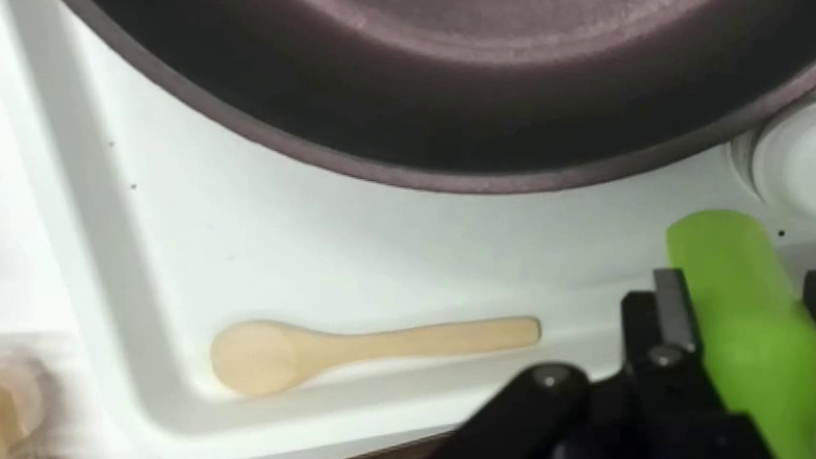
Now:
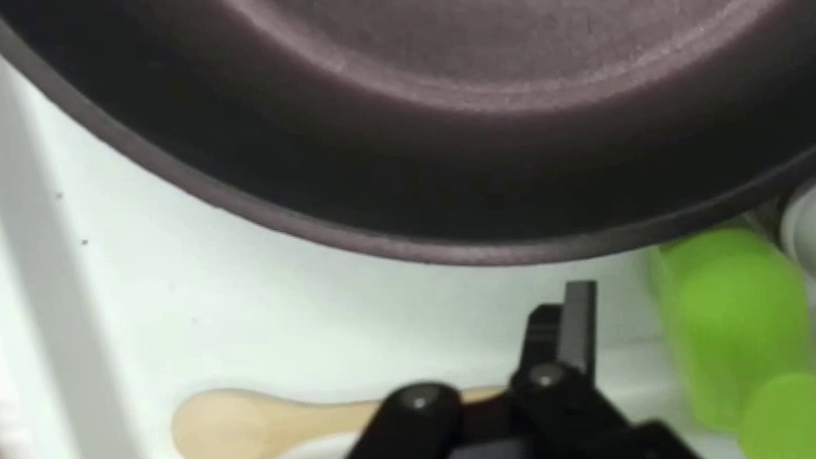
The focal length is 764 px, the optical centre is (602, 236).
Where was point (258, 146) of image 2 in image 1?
[290, 92]
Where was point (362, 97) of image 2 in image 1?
[382, 52]
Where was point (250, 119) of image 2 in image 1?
[282, 69]
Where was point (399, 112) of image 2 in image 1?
[414, 66]
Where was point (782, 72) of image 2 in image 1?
[758, 25]
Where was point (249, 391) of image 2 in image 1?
[280, 323]
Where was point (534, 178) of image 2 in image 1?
[535, 122]
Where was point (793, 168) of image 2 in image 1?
[762, 104]
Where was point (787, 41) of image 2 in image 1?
out of view
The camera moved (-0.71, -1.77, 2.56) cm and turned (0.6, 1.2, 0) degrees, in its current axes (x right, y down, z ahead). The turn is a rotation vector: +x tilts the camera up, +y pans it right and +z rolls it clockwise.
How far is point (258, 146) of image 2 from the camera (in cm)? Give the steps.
Match in image 1: (290, 92)
Lens distortion: small
Without the rotation = (290, 92) rotated by (-0.6, -1.2, 0) degrees = (272, 99)
Parallax in y = 99 - 146 = -47 px
Pixels from centre = 99 - 236 = -137 px
Depth = (focal length × move down - pixels from centre × move ahead) / parallax = (764 × (-1.77) - (-137) × 2.56) / (-47) = (-1352.28 - (-350.72)) / (-47) = -1001.56 / (-47) = 21.3 cm
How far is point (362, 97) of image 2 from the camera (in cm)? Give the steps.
Match in image 1: (382, 52)
Lens distortion: small
Without the rotation = (382, 52) rotated by (-0.6, -1.2, 0) degrees = (365, 59)
Parallax in y = 59 - 97 = -38 px
Pixels from centre = 59 - 236 = -177 px
Depth = (focal length × move down - pixels from centre × move ahead) / parallax = (764 × (-1.77) - (-177) × 2.56) / (-38) = (-1352.28 - (-453.12)) / (-38) = -899.16 / (-38) = 23.7 cm
